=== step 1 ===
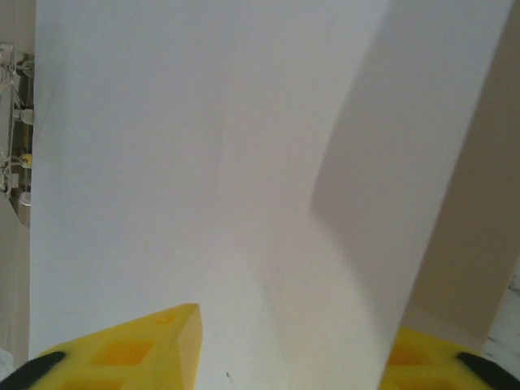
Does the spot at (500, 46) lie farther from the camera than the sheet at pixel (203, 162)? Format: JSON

{"result": false}

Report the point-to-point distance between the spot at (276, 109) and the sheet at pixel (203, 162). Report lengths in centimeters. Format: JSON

{"result_cm": 4}

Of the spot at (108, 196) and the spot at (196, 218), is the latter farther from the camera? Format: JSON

{"result": false}

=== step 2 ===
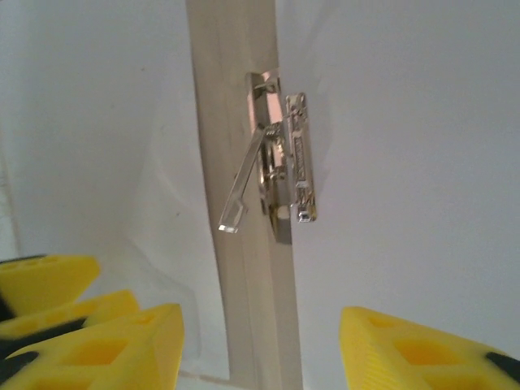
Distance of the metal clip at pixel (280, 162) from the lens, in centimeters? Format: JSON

{"result_cm": 18}

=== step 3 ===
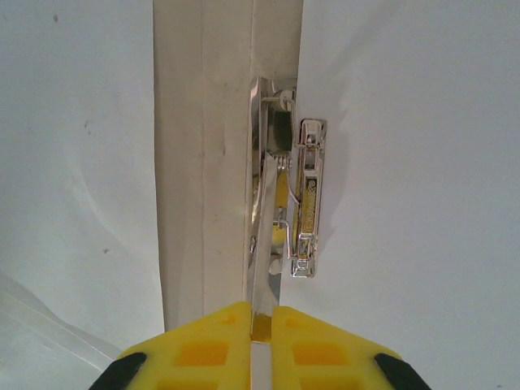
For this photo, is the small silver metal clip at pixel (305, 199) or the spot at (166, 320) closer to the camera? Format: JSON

{"result": "small silver metal clip at pixel (305, 199)"}

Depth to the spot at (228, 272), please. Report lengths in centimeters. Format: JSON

{"result_cm": 15}

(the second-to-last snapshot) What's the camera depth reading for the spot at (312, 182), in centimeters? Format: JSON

{"result_cm": 18}

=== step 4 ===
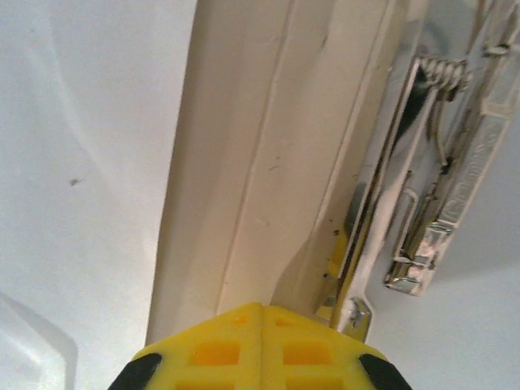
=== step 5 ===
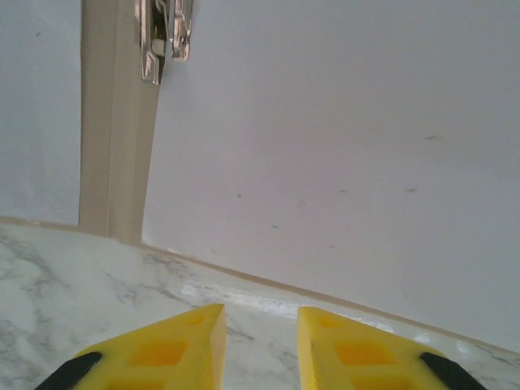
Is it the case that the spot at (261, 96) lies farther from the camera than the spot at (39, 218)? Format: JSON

{"result": false}

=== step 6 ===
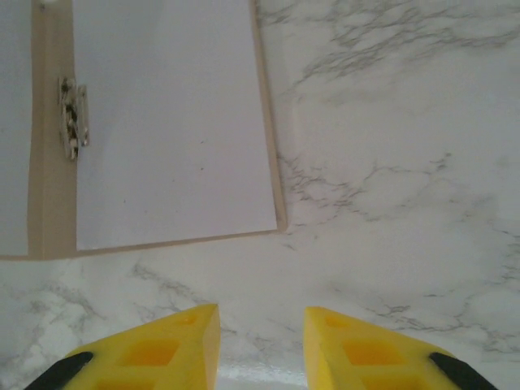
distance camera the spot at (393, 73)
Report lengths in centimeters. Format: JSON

{"result_cm": 26}

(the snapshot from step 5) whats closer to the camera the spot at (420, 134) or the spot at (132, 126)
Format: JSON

{"result": "spot at (420, 134)"}

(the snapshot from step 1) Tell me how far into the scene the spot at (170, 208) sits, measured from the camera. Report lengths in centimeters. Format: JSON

{"result_cm": 14}

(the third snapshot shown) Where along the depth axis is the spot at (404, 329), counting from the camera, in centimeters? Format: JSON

{"result_cm": 15}

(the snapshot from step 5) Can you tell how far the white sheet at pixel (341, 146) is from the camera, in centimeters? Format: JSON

{"result_cm": 16}

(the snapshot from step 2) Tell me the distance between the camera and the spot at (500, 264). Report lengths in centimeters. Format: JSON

{"result_cm": 15}

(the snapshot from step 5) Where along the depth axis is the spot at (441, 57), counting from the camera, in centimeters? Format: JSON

{"result_cm": 14}

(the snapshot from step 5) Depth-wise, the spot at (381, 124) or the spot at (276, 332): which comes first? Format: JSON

{"result": "spot at (381, 124)"}

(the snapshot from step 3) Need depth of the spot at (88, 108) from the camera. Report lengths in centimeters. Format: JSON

{"result_cm": 13}

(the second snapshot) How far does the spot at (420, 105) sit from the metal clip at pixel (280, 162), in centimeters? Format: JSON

{"result_cm": 8}

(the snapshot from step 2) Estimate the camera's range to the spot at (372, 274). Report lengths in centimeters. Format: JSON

{"result_cm": 17}

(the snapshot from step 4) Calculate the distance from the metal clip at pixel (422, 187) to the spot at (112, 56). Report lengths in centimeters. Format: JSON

{"result_cm": 8}

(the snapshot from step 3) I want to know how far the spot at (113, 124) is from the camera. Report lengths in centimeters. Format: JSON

{"result_cm": 13}

